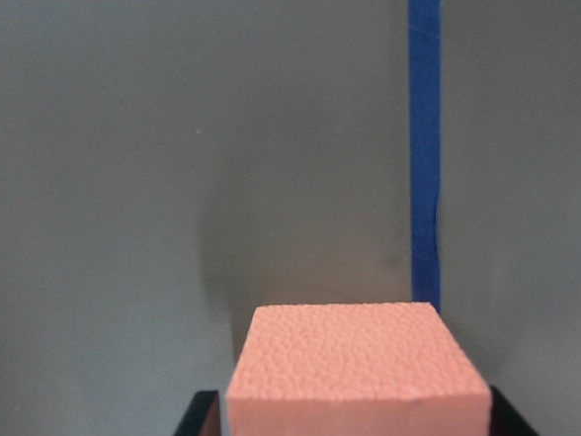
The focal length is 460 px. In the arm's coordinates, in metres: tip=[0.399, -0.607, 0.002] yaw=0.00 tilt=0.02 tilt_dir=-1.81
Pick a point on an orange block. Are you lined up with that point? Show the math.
Orange block: at (359, 390)
Where the gripper would land: (342, 394)
Offset right in the image ~ 0.001 m
Offset up in the image ~ 0.030 m
Image right, in the arm's axes = (cos(yaw), sin(yaw)) = (cos(0.00), sin(0.00)) = (1.000, 0.000)
Image up, in the arm's axes = (-sin(yaw), cos(yaw)) = (0.000, 1.000)
Move = offset right * image right + offset up * image up = 0.001 * (1.000, 0.000) + 0.030 * (0.000, 1.000) = (0.001, 0.030) m
Target = tip + move = (0.399, -0.607) + (0.001, 0.030) = (0.400, -0.577) m
Length of the move = sqrt(0.001**2 + 0.030**2) = 0.030 m
Lined up (within 0.02 m)? 0.030 >= 0.02, so no
